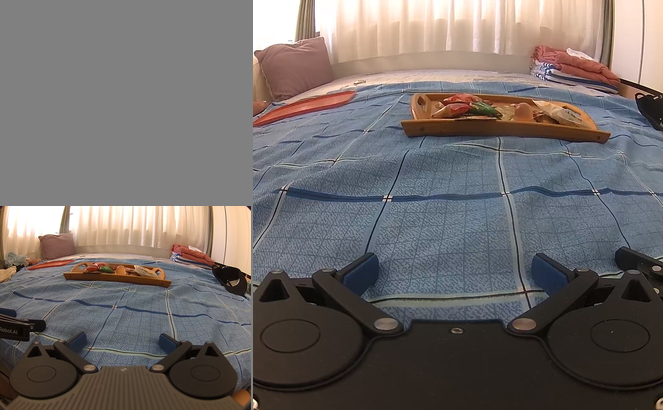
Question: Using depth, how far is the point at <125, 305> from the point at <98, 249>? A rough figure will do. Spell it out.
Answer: one hundred seventy-one centimetres

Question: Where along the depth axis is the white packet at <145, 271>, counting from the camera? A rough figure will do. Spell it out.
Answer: thirty-six centimetres

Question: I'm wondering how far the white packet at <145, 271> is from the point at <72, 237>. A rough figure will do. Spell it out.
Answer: one hundred seventy-two centimetres

